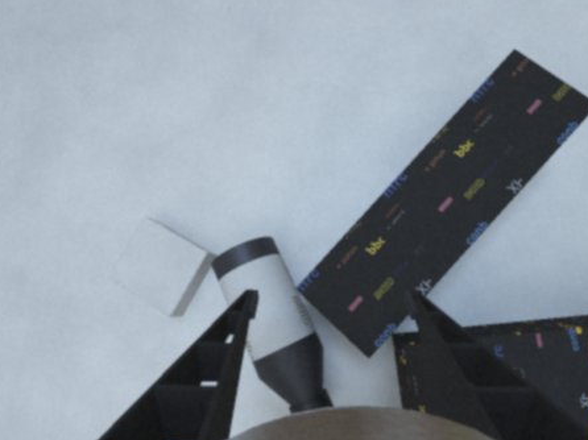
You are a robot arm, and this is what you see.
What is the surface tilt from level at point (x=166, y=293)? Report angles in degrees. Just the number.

0

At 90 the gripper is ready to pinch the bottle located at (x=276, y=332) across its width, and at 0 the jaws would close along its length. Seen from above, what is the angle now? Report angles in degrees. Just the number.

64

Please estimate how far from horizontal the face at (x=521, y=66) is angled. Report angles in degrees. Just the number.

0

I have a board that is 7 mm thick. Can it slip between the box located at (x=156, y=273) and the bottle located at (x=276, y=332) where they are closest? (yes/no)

Yes

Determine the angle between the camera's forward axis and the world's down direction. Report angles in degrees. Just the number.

16

